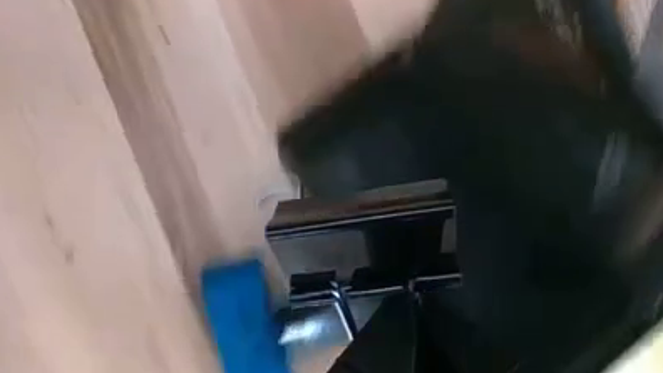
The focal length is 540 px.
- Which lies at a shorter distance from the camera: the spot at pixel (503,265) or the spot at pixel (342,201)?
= spot at pixel (342,201)
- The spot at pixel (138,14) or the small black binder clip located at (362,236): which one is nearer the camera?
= small black binder clip located at (362,236)
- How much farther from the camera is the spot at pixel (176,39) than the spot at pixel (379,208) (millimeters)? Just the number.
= 87
